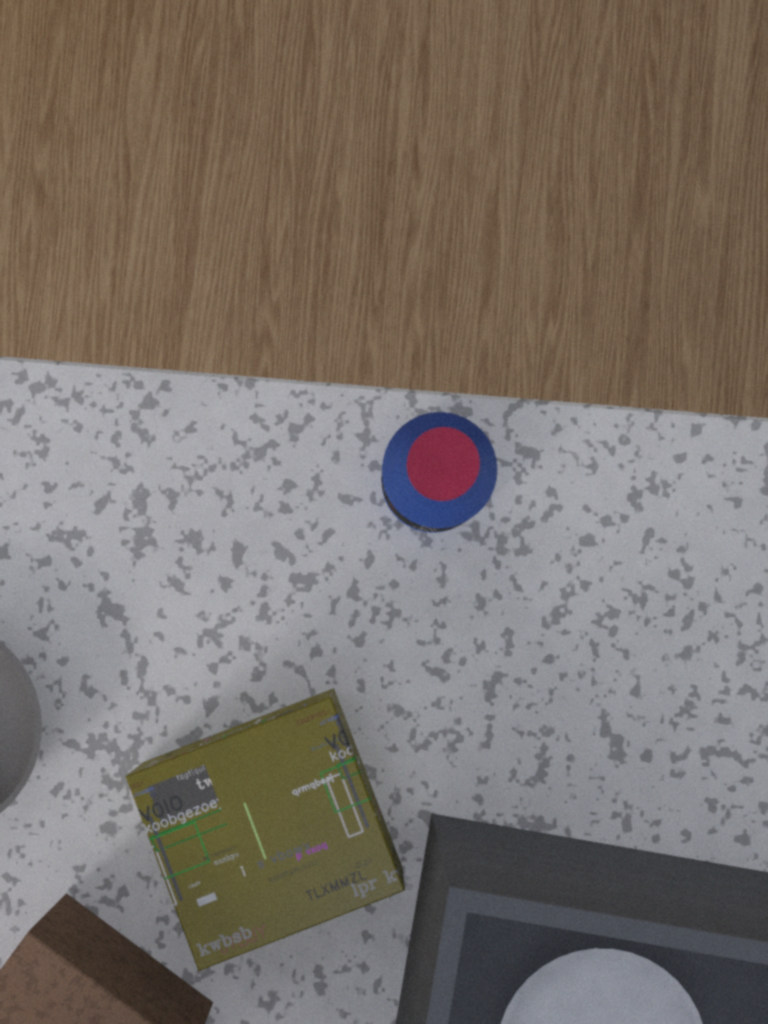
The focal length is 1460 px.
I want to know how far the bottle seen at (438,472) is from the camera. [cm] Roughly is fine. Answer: 60 centimetres.
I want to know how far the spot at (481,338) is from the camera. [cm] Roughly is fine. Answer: 136 centimetres.
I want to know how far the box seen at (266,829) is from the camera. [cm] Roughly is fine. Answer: 65 centimetres.
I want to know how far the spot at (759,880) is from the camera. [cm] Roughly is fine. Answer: 67 centimetres.
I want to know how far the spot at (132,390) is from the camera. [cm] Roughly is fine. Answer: 71 centimetres.
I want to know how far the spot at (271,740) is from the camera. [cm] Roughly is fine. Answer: 65 centimetres.
